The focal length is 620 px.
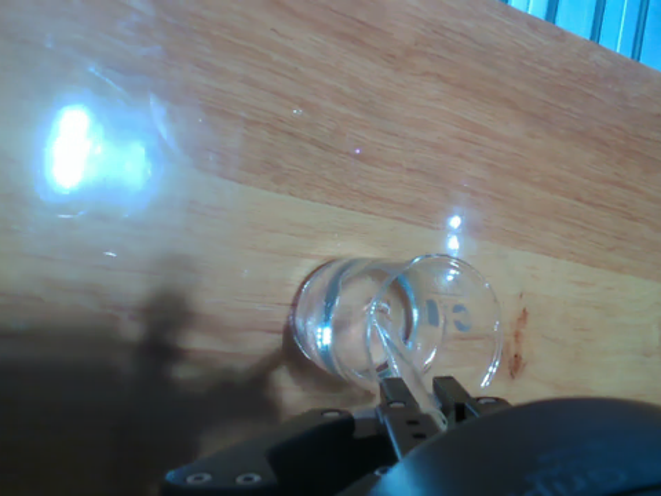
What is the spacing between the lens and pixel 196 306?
357 mm

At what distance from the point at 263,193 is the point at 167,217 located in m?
0.059

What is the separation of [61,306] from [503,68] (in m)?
0.330

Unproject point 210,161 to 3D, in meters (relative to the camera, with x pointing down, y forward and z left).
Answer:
(-0.050, 0.359, 0.070)

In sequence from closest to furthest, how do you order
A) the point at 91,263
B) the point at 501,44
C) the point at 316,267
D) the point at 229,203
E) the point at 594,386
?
the point at 91,263 < the point at 229,203 < the point at 316,267 < the point at 501,44 < the point at 594,386

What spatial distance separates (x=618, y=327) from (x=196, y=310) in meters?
0.338

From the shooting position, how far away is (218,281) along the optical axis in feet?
1.188

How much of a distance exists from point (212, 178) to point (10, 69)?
0.116 metres

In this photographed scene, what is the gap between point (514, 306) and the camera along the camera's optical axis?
1.495 ft

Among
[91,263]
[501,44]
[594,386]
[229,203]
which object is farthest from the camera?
[594,386]

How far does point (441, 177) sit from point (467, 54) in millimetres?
87

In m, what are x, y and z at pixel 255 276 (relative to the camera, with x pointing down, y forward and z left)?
(0.017, 0.372, 0.045)

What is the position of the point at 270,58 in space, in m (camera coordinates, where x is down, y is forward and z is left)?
(-0.113, 0.373, 0.036)

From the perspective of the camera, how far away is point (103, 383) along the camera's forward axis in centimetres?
33.6

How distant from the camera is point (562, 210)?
47.2 centimetres

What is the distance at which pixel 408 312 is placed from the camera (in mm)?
378

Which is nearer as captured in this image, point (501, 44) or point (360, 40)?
point (360, 40)

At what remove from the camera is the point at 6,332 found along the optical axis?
31.6 cm

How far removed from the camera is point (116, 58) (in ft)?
1.101

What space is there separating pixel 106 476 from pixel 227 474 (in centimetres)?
26.9

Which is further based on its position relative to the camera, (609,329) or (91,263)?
(609,329)

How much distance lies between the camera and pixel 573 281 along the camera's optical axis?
1.572ft

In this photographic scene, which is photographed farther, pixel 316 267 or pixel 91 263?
pixel 316 267
